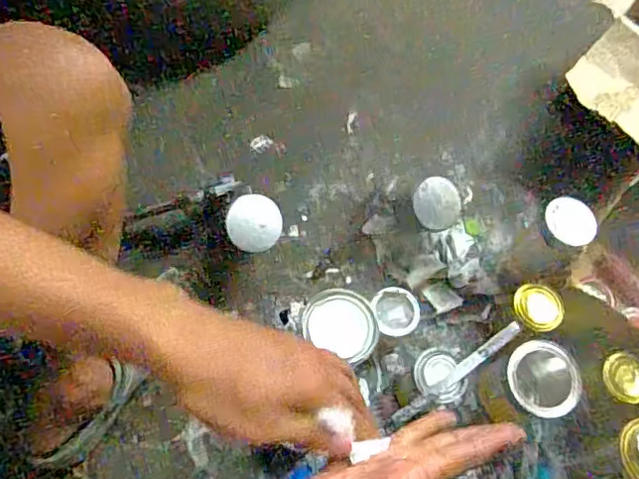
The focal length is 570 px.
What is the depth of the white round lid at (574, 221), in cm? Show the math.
Opposite edges: (544, 221), (597, 221)
True size ≈ 7.5 cm
Size in the image = 597 - 544 = 53 px
Distance from the camera = focal length × true size / size in the image = 570 × 7.5 / 53 = 80.7 cm
